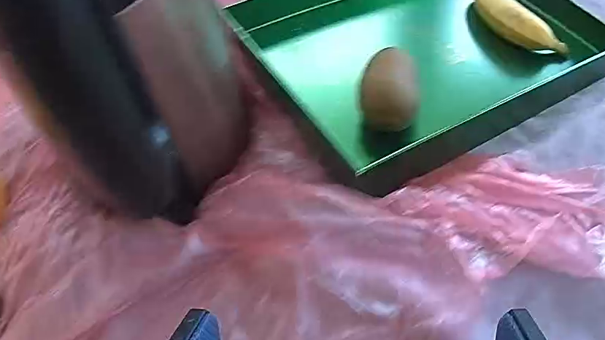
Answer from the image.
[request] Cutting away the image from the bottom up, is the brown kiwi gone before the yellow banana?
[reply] Yes.
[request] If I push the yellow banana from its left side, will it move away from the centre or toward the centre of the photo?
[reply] Away from the centre.
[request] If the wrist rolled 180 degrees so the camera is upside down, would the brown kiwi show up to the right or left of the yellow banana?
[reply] Right.
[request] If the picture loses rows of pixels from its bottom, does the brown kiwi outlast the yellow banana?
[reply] No.
